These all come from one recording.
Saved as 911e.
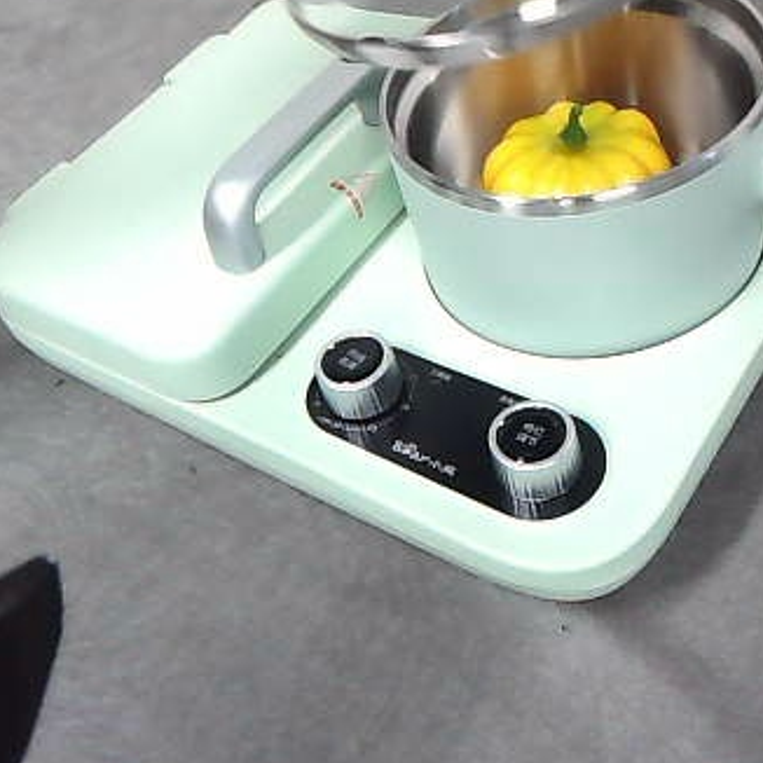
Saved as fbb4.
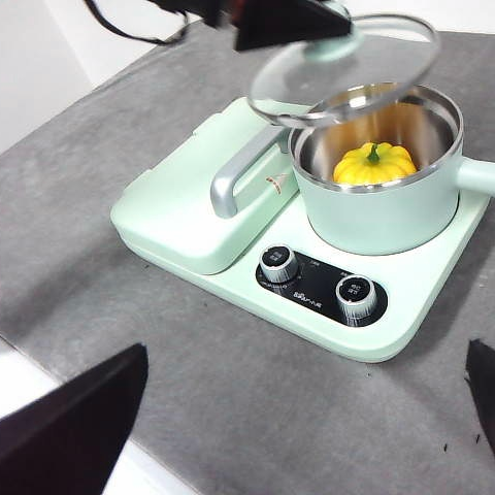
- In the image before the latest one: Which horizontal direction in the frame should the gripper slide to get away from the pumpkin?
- left
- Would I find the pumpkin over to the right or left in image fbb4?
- right
